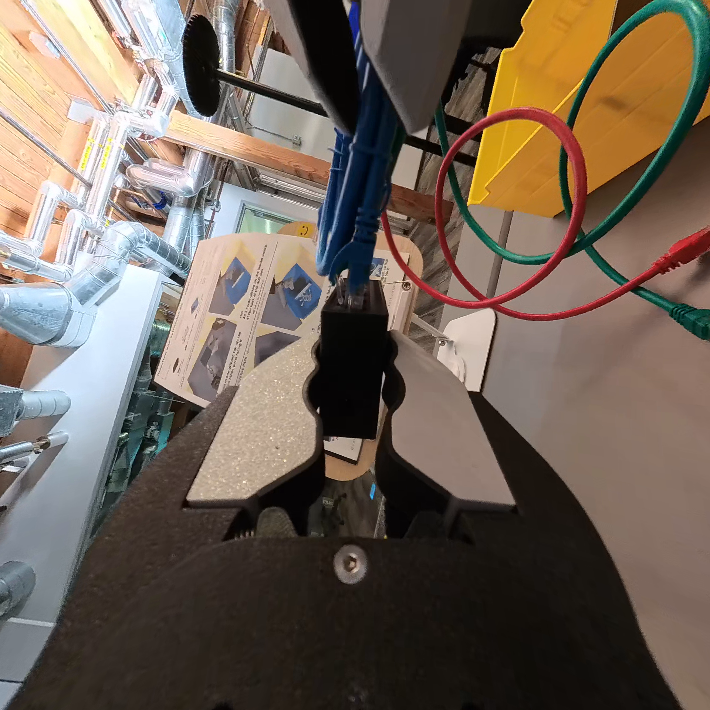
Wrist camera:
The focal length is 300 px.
### Report the depth value at the black switch at 351,384.
11.2 cm

### Report the depth value at the yellow bin at 576,96.
21.0 cm

### Report the depth value at the point at 209,220.
389.1 cm

### Report the depth value at the point at 159,447.
400.7 cm

### Report the depth value at the point at 679,217.
21.9 cm

### Report the depth value at the point at 238,348.
44.4 cm

